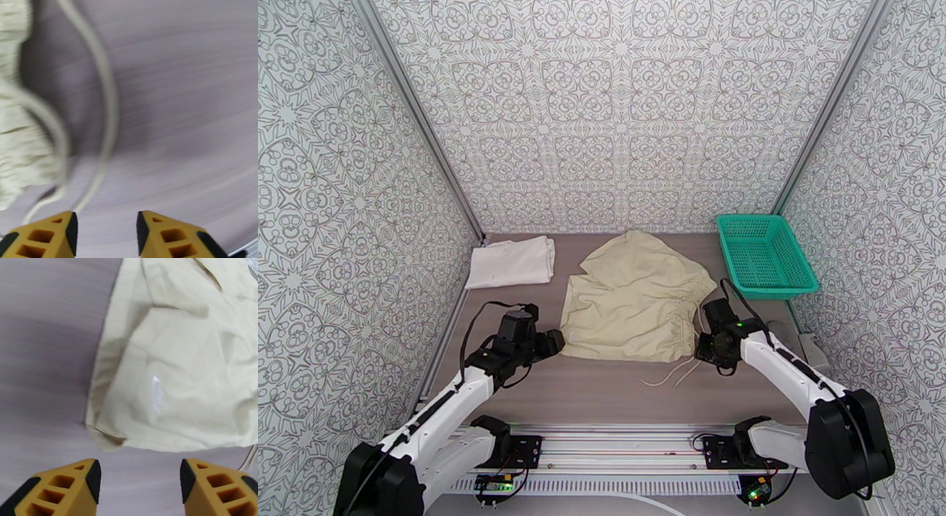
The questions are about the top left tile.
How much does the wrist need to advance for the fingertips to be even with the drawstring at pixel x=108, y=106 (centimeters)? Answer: approximately 5.2 centimeters
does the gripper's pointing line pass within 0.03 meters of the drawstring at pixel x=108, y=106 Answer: no
